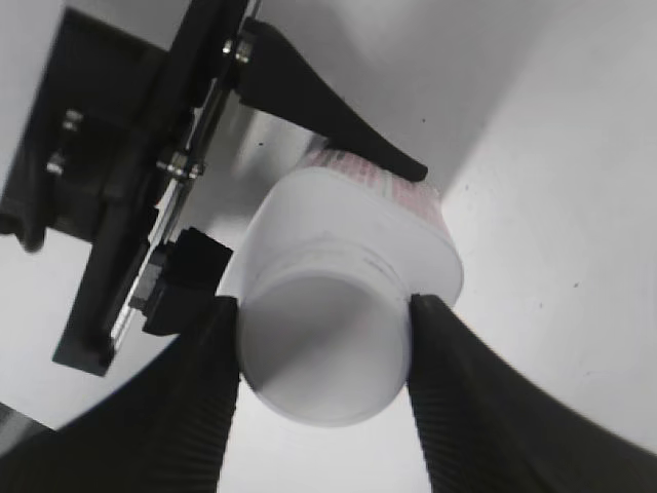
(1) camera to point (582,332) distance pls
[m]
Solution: 0.227 m
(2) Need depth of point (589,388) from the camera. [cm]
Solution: 23.6 cm
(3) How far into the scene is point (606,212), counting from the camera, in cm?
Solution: 20.8 cm
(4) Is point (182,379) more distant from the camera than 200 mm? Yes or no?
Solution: No
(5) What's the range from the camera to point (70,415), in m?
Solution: 0.291 m
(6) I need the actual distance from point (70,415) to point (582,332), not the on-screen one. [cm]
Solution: 27.6 cm
